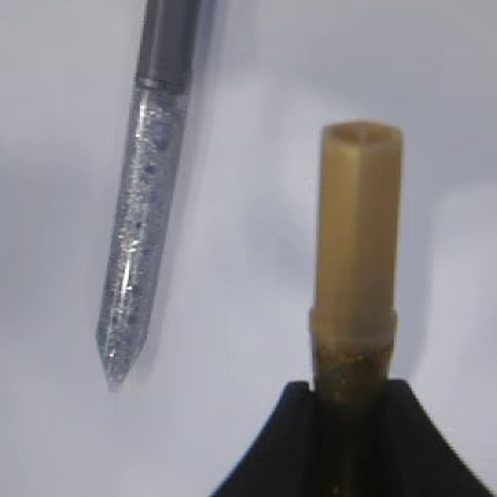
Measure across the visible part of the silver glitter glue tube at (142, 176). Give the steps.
True size: about 1.6 cm
Opposite edges: (122, 173), (176, 181)
Size in pixels = sqrt((176 - 122)^2 + (181 - 173)^2) = 55 px
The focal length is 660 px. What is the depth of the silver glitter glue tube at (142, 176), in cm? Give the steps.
Distance = focal length * true size / size in pixels = 660 * 1.6 / 55 = 19.2 cm
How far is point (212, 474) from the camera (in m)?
0.235
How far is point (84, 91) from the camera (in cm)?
20.3
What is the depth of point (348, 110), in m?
0.192
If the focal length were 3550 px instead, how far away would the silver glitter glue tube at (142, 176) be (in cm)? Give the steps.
Distance = focal length * true size / size in pixels = 3550 * 1.6 / 55 = 103.3 cm
